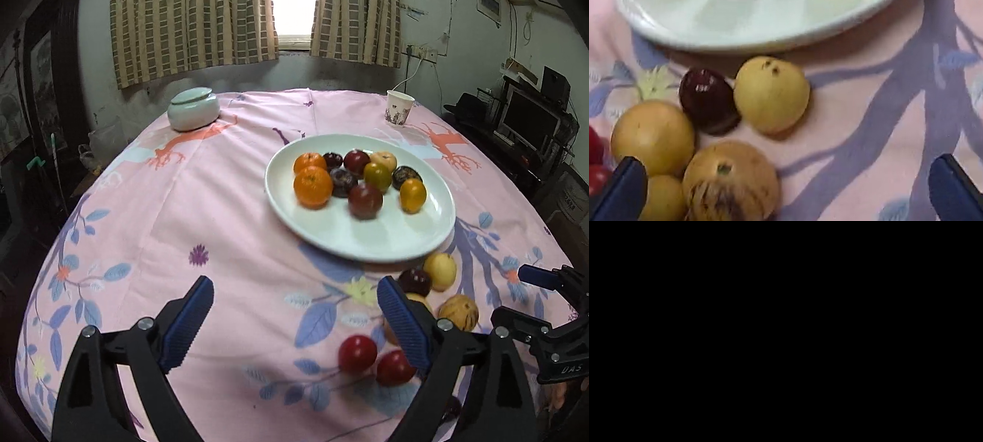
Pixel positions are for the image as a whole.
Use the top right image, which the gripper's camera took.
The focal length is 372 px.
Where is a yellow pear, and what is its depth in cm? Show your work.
Position in the image: (771, 96)
Edges: (733, 86), (807, 108)
Size in the image = sqrt((807 - 733)^2 + (108 - 86)^2) = 77 px
Real size: about 3.8 cm
Distance from the camera = focal length * real size / size in the image = 372 * 3.8 / 77 = 18.4 cm
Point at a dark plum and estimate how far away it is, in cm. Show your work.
Position in the image: (708, 102)
Edges: (688, 70), (728, 130)
Size in the image = sqrt((728 - 688)^2 + (130 - 70)^2) = 72 px
Real size: about 3.9 cm
Distance from the camera = focal length * real size / size in the image = 372 * 3.9 / 72 = 20.1 cm
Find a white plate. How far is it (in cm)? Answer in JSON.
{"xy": [735, 21], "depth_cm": 25.1}
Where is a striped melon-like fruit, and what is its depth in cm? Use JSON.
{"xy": [732, 186], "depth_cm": 14.4}
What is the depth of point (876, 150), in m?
0.176
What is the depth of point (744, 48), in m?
0.197
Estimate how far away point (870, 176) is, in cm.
16.8
